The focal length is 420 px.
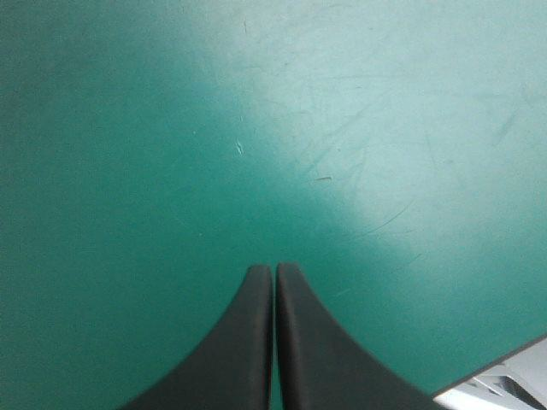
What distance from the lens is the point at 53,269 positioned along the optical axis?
245 mm

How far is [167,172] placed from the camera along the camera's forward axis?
0.239 metres

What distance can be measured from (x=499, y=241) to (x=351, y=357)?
0.175m

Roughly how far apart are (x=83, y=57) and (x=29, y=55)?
0.034 meters

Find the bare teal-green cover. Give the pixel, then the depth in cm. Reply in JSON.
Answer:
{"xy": [172, 128], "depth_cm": 24.0}

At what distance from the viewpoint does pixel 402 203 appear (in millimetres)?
222

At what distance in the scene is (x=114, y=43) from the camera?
246mm

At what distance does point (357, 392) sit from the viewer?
6.1 centimetres

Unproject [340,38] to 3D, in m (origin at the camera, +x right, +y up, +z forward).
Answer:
(0.038, 0.079, 0.230)

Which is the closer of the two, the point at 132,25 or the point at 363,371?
the point at 363,371

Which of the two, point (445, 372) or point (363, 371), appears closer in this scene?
point (363, 371)

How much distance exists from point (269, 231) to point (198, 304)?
5.7cm

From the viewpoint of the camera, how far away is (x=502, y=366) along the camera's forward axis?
0.723 feet

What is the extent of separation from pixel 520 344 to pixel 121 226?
8.58 inches

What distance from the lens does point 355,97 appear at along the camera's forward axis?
22.8cm

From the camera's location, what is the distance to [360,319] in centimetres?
22.2

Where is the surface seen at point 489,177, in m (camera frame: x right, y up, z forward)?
(0.111, 0.003, 0.217)

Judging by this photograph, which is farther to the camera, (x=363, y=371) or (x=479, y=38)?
(x=479, y=38)
